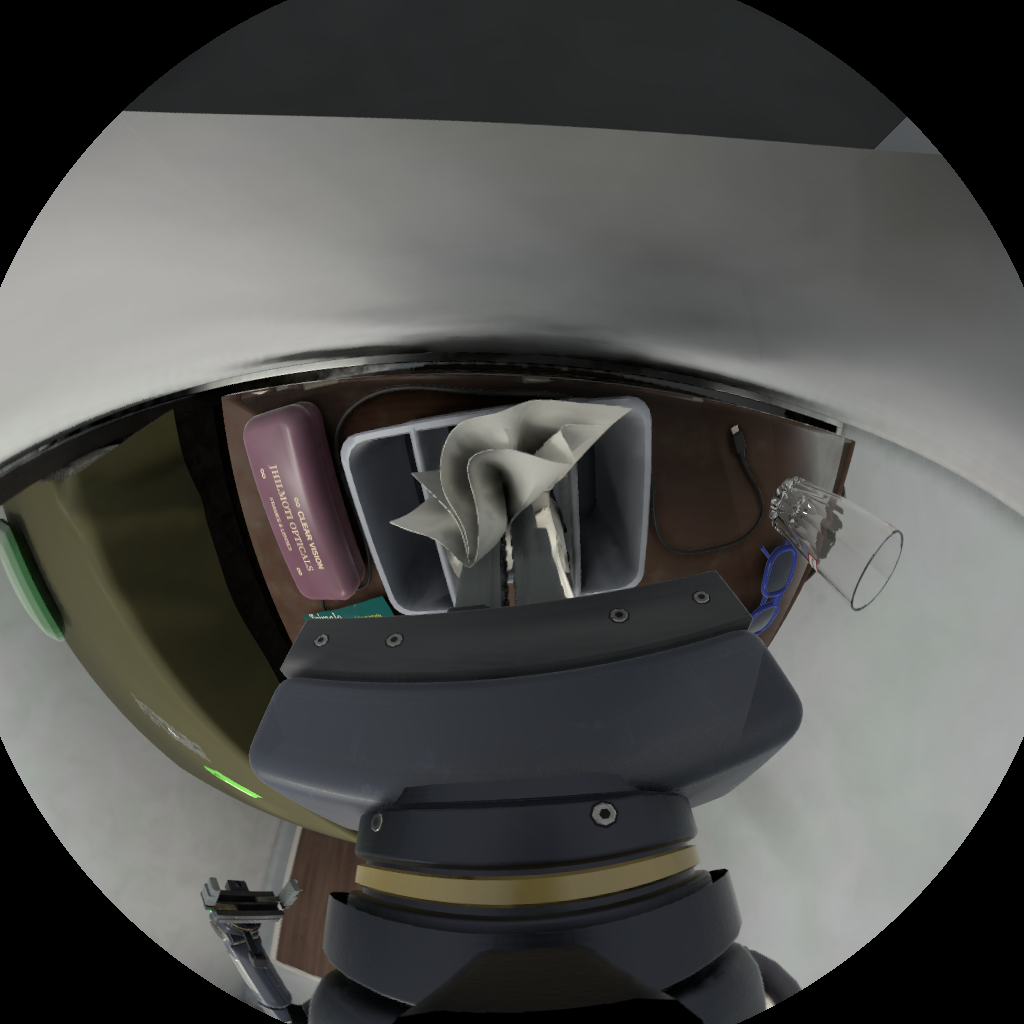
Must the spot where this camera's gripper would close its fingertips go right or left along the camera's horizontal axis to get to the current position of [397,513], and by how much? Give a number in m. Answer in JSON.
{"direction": "left", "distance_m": 0.067}

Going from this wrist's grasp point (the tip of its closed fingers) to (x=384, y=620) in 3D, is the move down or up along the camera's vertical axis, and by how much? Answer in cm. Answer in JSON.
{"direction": "down", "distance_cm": 2.3}

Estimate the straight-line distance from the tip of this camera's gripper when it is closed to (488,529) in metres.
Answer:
0.061

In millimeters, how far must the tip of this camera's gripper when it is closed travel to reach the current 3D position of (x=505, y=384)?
95

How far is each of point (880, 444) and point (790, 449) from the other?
578mm

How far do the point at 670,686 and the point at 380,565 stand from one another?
15.3cm

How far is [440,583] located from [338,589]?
0.301 feet

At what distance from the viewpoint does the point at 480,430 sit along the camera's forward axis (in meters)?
0.096

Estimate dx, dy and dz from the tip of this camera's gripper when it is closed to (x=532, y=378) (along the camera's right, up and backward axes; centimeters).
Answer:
(1.5, 9.0, -4.2)

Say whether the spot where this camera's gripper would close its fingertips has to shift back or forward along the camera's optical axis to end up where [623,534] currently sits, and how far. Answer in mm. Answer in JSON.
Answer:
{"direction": "forward", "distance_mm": 26}

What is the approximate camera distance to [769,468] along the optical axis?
234 millimetres

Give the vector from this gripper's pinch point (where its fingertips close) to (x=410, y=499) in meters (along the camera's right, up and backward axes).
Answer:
(-0.066, 0.012, -0.055)

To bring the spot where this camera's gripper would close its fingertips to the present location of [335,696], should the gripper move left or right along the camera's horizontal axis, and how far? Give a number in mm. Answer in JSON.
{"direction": "left", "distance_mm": 33}

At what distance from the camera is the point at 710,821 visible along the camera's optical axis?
71.3 centimetres

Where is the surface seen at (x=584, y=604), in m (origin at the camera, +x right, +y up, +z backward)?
(0.016, -0.021, -0.073)

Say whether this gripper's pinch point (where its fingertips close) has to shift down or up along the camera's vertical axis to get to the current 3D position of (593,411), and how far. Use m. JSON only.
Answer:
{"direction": "up", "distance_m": 0.035}

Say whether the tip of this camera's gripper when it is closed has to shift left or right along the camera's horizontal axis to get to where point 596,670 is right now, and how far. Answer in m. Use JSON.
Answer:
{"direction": "right", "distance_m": 0.018}

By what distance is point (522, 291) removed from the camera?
0.049 meters

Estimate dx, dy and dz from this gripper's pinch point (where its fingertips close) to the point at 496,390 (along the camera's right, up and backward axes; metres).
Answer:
(-0.008, 0.082, -0.043)

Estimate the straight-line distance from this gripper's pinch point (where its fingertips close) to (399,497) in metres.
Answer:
0.077
